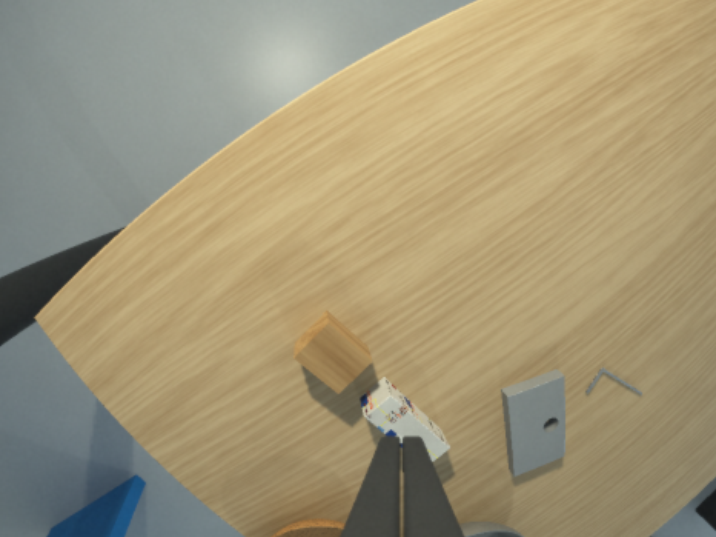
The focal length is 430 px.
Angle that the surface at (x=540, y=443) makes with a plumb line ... 90 degrees
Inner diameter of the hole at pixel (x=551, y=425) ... 1.7 cm
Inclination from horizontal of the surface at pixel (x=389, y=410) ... 1 degree
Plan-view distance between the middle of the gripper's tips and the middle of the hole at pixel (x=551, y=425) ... 24.0 cm
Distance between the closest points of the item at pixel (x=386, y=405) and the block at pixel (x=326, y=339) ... 2.8 cm
